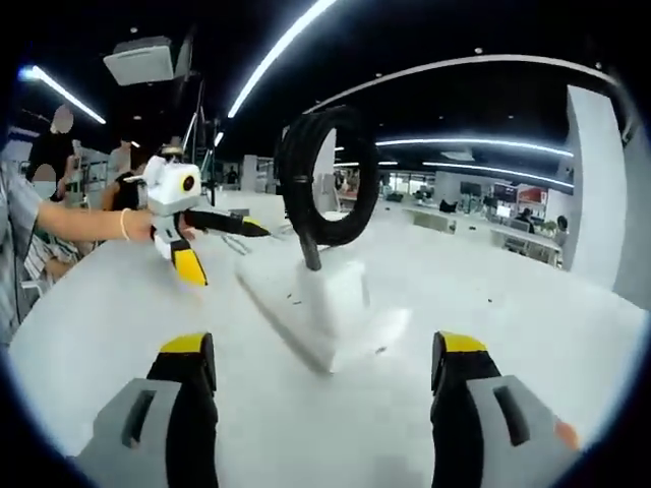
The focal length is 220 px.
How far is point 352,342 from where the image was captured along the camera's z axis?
0.452 ft

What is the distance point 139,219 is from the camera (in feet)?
0.793

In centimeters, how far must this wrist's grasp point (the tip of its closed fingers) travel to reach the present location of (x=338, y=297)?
2.4

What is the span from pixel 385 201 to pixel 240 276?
2913 mm

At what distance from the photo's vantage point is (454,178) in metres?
4.019

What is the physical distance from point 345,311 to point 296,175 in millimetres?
86

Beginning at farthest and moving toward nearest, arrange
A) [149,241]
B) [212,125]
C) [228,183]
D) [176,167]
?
[228,183] → [212,125] → [149,241] → [176,167]

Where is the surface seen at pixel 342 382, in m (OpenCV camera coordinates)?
(0.013, 0.097, 0.126)

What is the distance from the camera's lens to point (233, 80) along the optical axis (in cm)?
250.3

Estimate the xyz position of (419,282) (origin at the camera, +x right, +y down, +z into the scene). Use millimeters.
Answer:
(149, 60, 307)

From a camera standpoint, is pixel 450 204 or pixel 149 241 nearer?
pixel 149 241

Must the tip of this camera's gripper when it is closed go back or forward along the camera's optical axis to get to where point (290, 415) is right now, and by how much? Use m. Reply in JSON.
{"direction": "back", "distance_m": 0.033}

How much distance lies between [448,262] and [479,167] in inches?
192.84

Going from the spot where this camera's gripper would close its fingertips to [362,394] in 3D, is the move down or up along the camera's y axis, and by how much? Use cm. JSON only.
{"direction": "down", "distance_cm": 4.6}

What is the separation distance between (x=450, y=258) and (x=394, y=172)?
15.522ft

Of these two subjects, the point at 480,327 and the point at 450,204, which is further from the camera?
the point at 450,204

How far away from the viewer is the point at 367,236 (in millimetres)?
598

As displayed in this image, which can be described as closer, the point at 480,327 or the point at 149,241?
the point at 480,327

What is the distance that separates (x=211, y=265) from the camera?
30.0cm

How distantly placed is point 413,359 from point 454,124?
4.503 m

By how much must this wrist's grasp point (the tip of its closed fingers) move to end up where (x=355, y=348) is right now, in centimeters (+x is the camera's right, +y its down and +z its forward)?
(1.2, 2.0, 1.3)

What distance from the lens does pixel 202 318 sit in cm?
17.3

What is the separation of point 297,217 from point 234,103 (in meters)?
4.440

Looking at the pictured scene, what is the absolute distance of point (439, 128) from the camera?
3442 millimetres

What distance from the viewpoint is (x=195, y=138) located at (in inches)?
30.14

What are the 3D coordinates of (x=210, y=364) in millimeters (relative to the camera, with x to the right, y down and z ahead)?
(-54, 57, 80)

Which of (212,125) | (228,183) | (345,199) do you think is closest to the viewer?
(212,125)
